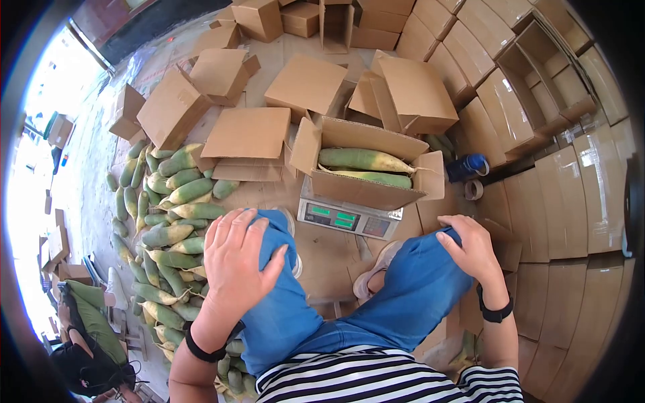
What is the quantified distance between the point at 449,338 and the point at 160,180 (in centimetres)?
141.7

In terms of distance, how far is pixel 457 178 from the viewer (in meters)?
0.797

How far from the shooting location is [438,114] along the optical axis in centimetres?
53.3

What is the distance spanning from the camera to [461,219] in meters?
0.295

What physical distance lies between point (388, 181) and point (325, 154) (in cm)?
18.2

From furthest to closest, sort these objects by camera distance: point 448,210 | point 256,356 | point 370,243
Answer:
point 448,210 → point 370,243 → point 256,356

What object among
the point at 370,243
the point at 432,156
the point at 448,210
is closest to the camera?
the point at 432,156

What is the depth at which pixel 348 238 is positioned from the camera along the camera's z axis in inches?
28.57

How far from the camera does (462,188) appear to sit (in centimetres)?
80.3

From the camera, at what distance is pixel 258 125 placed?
591 millimetres

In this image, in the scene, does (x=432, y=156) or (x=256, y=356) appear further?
(x=432, y=156)

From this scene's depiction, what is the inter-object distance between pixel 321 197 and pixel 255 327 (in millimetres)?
437

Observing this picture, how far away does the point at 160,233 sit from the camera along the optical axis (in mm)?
541

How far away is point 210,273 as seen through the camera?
0.211 m

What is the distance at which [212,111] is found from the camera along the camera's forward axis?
0.749 meters

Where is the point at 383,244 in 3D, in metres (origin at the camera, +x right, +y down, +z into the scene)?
(0.210, 0.148, 0.725)

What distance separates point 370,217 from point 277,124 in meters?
0.424

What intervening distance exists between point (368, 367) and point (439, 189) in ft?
1.289

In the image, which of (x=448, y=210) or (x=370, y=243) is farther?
(x=448, y=210)

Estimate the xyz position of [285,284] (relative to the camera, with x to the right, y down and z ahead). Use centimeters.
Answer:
(-6.2, 12.5, 30.1)

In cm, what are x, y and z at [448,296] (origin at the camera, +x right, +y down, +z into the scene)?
(22.0, 16.6, 29.6)

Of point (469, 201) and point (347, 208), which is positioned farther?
point (469, 201)

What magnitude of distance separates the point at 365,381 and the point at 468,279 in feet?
0.811
